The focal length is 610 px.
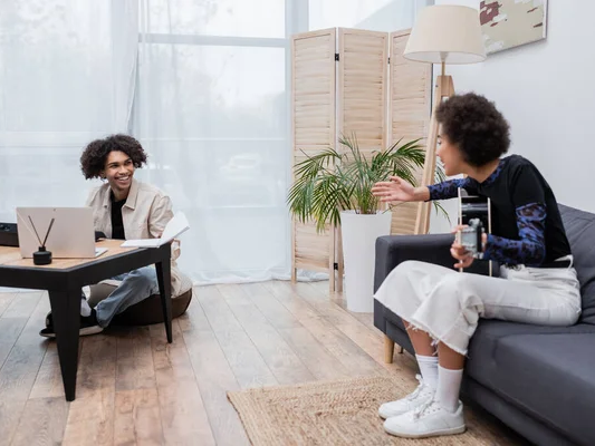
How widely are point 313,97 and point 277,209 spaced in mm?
870

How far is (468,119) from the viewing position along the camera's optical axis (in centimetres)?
201

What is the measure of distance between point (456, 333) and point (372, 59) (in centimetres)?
250

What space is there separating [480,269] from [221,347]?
48.9 inches

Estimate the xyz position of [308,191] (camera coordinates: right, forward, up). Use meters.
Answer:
(0.07, 3.64, 0.19)

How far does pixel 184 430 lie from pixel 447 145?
1295mm

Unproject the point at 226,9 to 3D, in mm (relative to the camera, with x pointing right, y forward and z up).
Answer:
(-483, 4143, 1445)

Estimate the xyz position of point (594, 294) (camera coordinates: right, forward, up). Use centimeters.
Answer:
(100, 209, -24)

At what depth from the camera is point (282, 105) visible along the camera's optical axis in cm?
435

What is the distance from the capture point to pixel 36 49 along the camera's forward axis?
12.6 ft

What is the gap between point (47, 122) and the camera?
154 inches

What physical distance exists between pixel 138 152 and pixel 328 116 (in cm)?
132

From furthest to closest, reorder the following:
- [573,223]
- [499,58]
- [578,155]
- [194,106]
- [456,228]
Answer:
[194,106] → [499,58] → [578,155] → [573,223] → [456,228]

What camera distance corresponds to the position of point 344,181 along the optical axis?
353 cm

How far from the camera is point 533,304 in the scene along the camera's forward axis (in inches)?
78.1

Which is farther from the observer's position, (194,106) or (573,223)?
(194,106)

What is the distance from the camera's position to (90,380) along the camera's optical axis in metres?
2.48

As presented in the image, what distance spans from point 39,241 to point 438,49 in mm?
2027

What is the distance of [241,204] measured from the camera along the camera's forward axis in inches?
172

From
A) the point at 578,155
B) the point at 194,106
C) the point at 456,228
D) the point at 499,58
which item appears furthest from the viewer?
the point at 194,106

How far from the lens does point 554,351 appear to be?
170cm

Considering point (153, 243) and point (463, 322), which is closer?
point (463, 322)

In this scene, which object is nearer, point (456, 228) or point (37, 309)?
point (456, 228)
